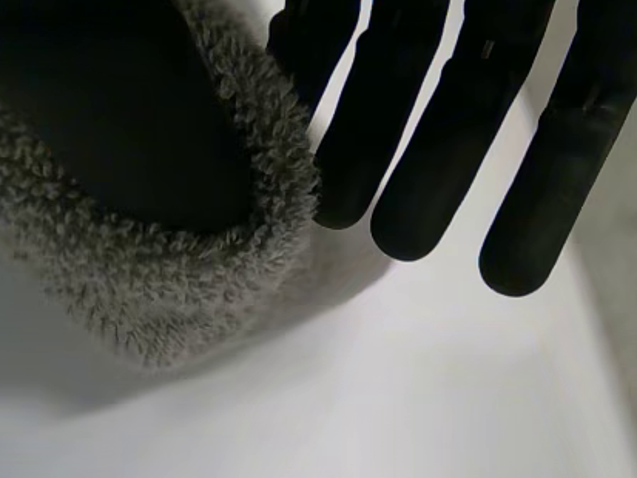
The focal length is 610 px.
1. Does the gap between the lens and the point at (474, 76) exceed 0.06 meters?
Yes.
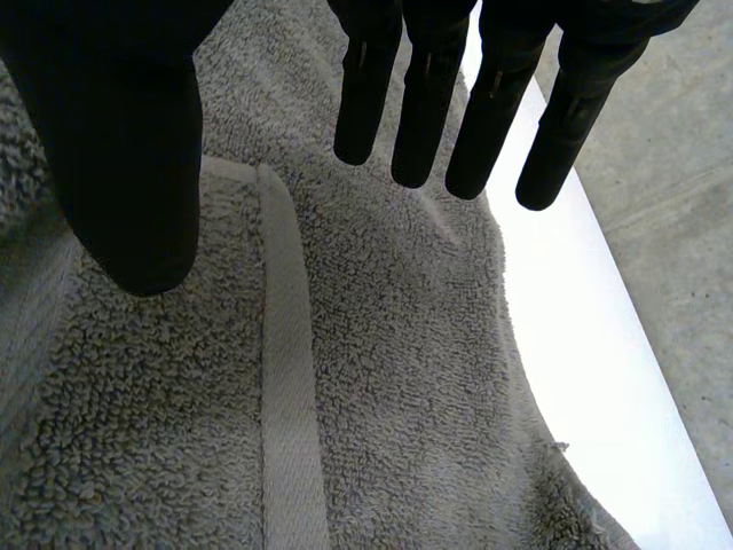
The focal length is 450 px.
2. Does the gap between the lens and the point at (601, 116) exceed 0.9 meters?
No.
